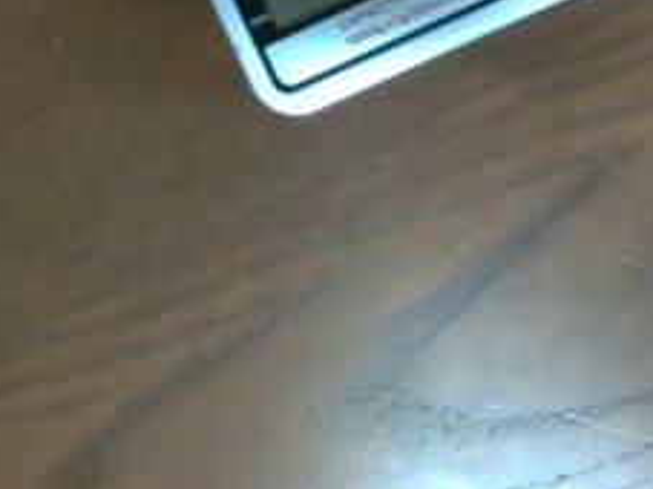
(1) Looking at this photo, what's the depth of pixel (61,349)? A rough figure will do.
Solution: About 287mm.
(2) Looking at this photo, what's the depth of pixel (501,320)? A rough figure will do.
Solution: About 277mm.
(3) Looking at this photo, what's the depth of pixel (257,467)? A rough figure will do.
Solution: About 287mm.
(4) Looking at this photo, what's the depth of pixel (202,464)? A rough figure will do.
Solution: About 288mm.
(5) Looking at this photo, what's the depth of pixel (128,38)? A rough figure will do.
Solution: About 277mm.
